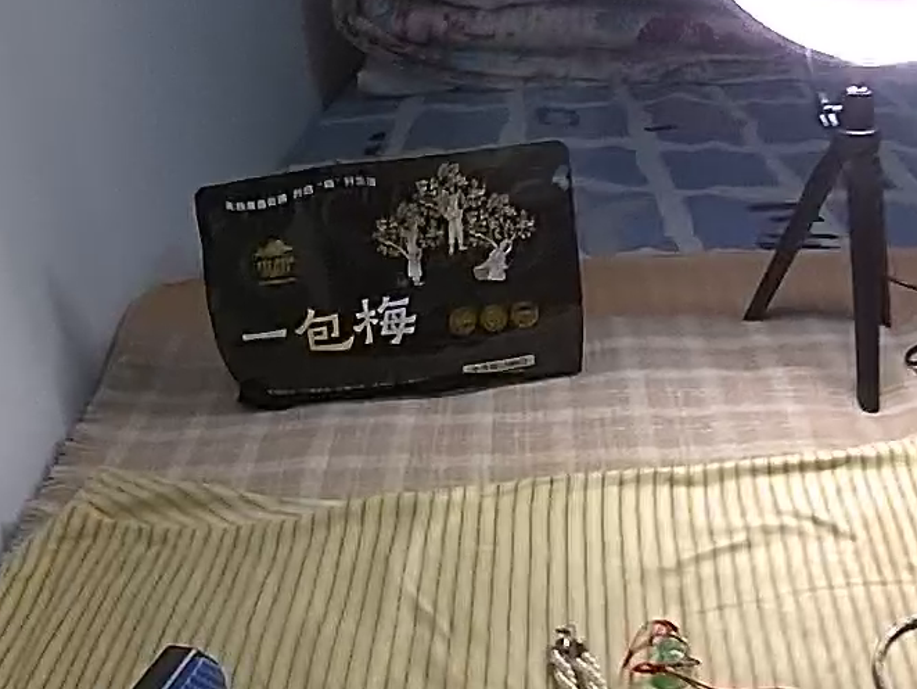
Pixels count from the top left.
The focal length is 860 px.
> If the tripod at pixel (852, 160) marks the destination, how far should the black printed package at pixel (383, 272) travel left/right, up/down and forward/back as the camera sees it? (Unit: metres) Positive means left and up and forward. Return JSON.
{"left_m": -0.293, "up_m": 0.070, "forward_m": -0.022}
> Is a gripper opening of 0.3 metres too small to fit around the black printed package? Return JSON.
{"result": false}
